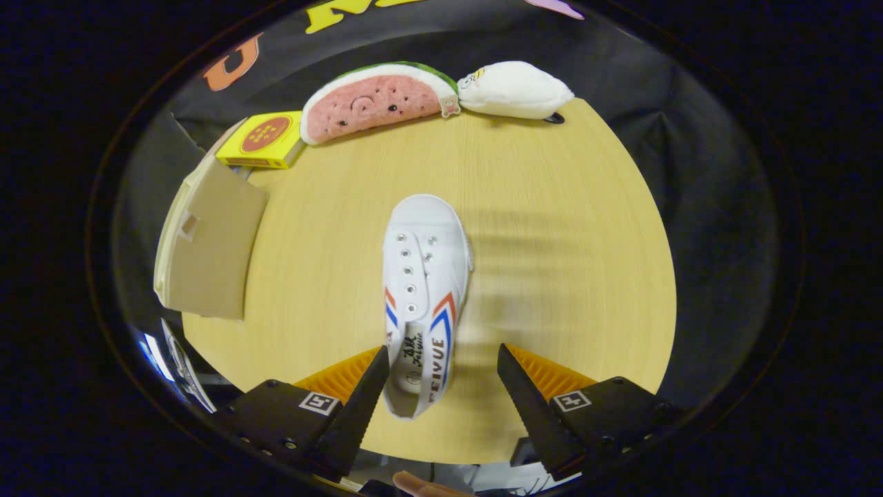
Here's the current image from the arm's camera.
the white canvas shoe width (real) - 0.07 m
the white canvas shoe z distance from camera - 0.18 m
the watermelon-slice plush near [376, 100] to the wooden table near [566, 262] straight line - 0.38 m
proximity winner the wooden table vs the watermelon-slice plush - The wooden table
